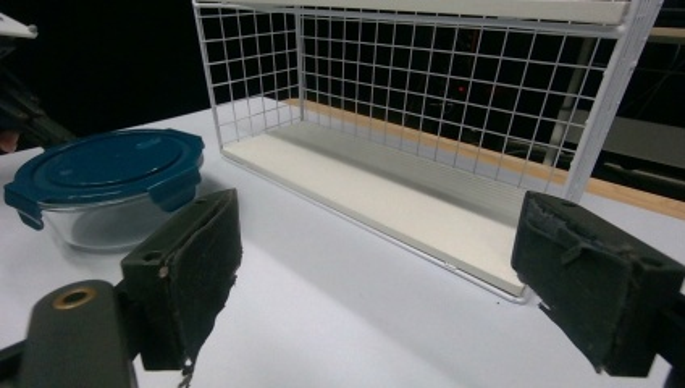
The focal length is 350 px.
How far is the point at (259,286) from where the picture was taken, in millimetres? About 276 mm.
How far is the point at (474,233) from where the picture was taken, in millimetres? About 320 mm.
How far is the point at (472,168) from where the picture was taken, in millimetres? About 443 mm.
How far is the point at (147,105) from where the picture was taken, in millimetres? About 682 mm.
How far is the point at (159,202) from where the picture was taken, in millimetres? About 286 mm.
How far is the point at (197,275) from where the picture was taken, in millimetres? About 72 mm.
